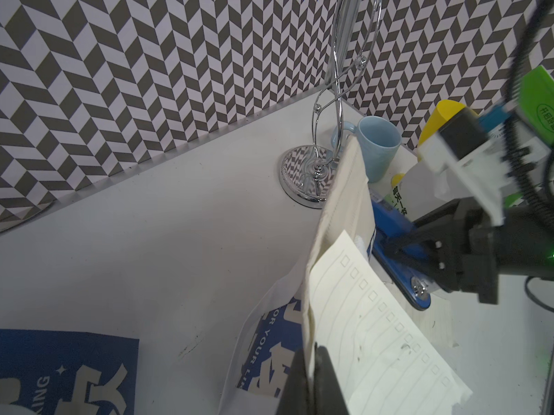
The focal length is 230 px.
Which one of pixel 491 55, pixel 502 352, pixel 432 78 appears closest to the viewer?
pixel 502 352

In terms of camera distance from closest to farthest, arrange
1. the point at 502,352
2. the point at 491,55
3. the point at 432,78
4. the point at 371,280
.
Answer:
the point at 371,280 → the point at 502,352 → the point at 491,55 → the point at 432,78

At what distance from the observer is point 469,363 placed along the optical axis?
0.309 meters

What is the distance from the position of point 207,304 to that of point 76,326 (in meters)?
0.155

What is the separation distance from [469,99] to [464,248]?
0.456 m

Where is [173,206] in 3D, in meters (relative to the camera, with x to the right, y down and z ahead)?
(-0.177, 0.001, 0.425)

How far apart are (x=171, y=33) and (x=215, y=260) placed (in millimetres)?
329

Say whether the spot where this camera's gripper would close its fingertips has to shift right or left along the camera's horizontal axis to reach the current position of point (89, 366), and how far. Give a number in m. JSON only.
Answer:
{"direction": "left", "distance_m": 0.180}

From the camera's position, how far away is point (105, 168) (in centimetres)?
43.7

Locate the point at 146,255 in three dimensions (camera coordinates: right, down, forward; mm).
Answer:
(-195, 71, 370)

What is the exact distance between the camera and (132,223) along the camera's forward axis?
0.400 metres

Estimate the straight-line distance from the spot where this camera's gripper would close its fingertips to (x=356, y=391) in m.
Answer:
0.046

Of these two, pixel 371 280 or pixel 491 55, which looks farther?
pixel 491 55

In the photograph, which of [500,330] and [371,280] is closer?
[371,280]

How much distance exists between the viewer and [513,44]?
39.6 centimetres

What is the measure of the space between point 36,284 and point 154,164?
23.7 cm

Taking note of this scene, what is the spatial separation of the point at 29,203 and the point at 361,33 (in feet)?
2.424

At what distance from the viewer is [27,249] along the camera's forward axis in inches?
14.40

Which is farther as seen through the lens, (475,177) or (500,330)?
(500,330)

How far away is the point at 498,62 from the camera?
0.419 meters

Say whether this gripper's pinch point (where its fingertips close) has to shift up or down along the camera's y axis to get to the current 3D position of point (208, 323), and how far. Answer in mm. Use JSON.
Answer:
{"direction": "down", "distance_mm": 94}

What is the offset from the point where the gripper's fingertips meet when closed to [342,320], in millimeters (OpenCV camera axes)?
(22, -5, 17)

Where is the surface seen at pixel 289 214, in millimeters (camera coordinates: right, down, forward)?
(27, 15, 435)

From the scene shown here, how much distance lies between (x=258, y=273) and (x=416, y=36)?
1.890 feet

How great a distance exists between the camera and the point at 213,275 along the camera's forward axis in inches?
14.10

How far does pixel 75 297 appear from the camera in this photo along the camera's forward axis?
331 mm

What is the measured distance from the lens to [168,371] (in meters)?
0.287
